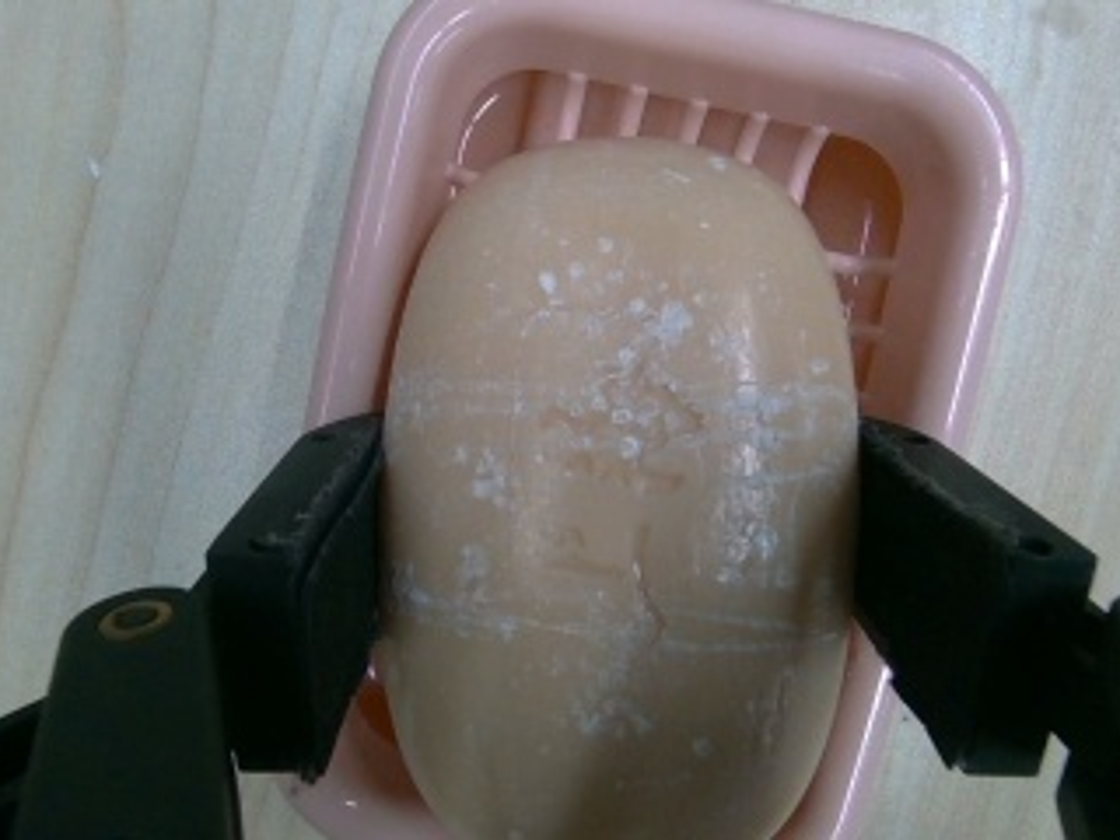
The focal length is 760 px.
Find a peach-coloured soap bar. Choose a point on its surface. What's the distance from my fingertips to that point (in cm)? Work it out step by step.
Where the fingertips would meet: at (607, 470), depth ≈ 11.4 cm
Peach-coloured soap bar: at (621, 488), depth ≈ 7.1 cm
Forward = object depth - fingertip depth = 7.1 - 11.4 = -4.3 cm
Right of the fingertips ≈ -0.2 cm
Down from the fingertips ≈ -0.1 cm
Total distance = sqrt(forward^2 + right^2 + down^2) = sqrt((-4.3)^2 + (-0.2)^2 + (-0.1)^2) = 4.3 cm
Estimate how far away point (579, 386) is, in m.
0.07
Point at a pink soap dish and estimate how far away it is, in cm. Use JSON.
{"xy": [834, 99], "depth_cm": 10.5}
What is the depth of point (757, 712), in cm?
7.2
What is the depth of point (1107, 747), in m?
0.06
